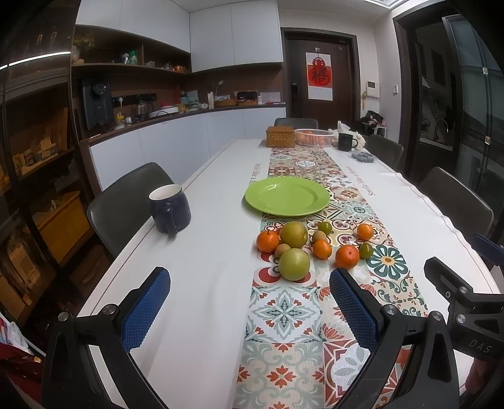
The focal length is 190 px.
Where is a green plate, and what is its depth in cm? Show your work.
Location: (287, 196)
Edge pixels: (244, 196), (329, 196)
Size in pixels = 329 − 244 = 85 px
Actual size ≈ 22.0 cm
Distance = focal length × actual size / size in pixels = 190 × 22.0 / 85 = 49.2 cm
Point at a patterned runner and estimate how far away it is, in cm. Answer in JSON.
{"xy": [301, 355], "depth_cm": 18.1}
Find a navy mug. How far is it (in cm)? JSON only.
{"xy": [170, 210], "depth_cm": 36.5}
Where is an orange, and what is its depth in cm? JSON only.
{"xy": [347, 254], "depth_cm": 27.7}
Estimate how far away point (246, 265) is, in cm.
32.2
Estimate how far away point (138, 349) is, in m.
0.184
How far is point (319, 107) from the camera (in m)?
2.148
